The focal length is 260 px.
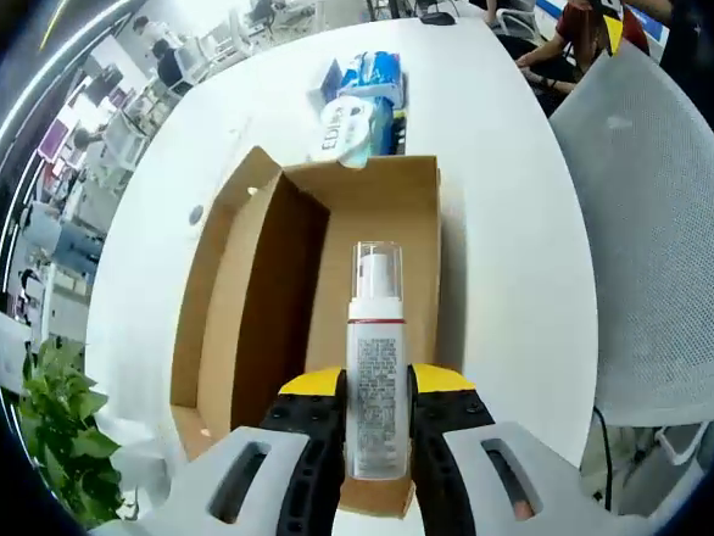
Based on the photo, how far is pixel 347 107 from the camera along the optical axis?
0.915 ft

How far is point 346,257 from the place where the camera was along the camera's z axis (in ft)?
0.946

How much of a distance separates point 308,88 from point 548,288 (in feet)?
1.425

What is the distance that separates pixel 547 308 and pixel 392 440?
0.220 m

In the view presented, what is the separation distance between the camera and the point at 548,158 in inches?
10.15

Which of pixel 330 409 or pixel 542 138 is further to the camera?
pixel 542 138

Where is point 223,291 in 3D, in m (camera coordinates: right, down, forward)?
(-0.156, 0.029, 0.274)

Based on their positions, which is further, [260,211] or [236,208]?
[236,208]

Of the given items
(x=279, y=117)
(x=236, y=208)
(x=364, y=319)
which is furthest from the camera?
(x=279, y=117)

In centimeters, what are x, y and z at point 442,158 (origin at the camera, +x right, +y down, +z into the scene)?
(11.0, -14.0, 29.9)

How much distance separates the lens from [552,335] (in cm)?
20.3

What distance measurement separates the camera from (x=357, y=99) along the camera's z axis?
0.919ft

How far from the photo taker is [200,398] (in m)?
0.253

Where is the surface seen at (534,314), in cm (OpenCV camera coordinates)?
(18.0, 5.0, 21.6)

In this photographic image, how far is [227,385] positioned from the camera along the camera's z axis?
19.0 cm

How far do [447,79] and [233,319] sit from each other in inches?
19.18

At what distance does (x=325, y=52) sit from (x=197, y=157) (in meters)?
0.414

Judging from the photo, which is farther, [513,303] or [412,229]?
[412,229]

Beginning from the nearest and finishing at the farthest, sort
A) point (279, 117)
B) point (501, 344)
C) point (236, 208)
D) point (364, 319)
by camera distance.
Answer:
point (364, 319)
point (501, 344)
point (236, 208)
point (279, 117)

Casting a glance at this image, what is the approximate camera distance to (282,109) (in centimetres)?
43.4

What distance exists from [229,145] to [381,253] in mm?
483

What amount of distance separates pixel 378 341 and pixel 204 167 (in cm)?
53.2

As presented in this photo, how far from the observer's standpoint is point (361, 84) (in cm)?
31.4
